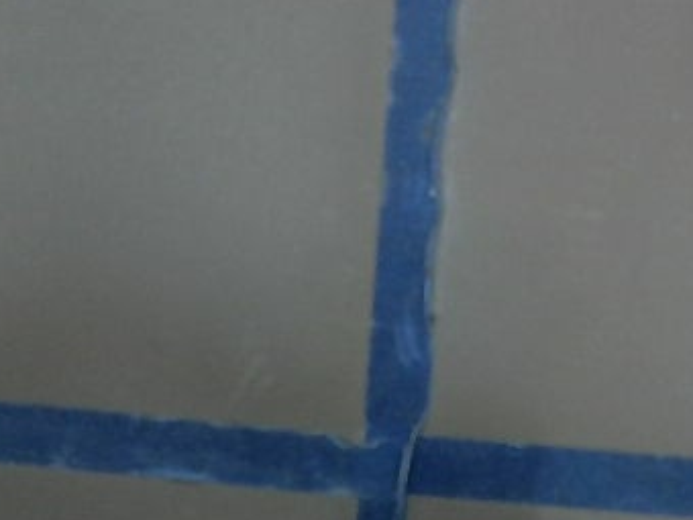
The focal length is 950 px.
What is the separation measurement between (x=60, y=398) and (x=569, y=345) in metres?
0.082

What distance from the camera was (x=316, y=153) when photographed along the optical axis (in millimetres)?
147

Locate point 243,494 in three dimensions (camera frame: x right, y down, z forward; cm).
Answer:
(-1.7, 3.8, 15.4)

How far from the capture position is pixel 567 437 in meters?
0.146

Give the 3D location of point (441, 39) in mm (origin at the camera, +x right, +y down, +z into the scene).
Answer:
(14, -33, 143)

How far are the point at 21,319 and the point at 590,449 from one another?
0.092m

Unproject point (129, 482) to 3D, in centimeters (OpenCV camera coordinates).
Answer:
(-3.5, 3.6, 15.6)

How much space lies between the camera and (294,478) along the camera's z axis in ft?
0.501

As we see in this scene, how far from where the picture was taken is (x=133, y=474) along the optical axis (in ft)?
0.512

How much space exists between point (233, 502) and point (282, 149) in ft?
0.187

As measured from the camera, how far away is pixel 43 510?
0.159m

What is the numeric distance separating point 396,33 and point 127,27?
0.040m

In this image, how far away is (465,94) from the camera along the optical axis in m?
0.143

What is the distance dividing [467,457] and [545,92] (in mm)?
58

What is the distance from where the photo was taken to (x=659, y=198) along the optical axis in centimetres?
14.1

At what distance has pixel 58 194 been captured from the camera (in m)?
0.153

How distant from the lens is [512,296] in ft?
0.476

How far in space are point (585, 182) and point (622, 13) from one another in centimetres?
2.5
